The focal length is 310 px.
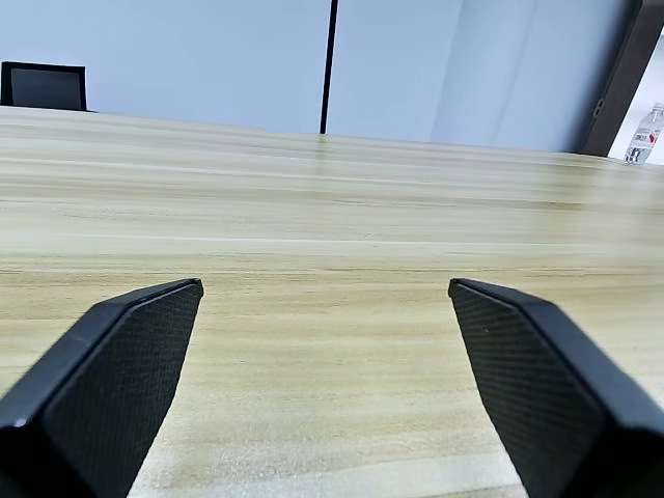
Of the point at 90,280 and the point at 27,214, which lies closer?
the point at 90,280

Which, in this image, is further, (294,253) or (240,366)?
(294,253)

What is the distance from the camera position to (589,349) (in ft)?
0.187

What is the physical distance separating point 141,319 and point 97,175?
1.064ft

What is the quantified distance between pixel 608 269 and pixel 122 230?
346 millimetres

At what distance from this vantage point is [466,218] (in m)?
0.310

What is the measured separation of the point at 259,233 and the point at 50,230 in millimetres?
130

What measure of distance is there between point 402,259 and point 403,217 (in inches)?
3.61

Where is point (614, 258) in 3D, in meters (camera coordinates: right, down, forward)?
(0.230, -0.009, 0.253)

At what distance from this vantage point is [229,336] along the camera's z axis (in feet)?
0.443

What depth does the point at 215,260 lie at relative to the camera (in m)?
0.189

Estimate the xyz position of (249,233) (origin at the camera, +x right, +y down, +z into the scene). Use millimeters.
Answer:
(-57, -26, 226)

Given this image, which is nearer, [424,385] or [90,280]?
[424,385]

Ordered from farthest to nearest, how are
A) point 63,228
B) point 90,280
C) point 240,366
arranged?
point 63,228
point 90,280
point 240,366

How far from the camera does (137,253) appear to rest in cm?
18.8

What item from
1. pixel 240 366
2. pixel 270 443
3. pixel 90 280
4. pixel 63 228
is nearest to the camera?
pixel 270 443

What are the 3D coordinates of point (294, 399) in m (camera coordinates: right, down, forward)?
(-0.012, 0.046, 0.112)

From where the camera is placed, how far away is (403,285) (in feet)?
0.607

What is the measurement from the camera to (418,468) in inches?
3.64

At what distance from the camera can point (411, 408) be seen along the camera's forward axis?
113 millimetres

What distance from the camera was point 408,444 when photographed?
100 millimetres

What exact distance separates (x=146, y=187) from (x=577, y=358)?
33.6 centimetres

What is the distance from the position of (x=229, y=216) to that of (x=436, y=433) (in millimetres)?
211
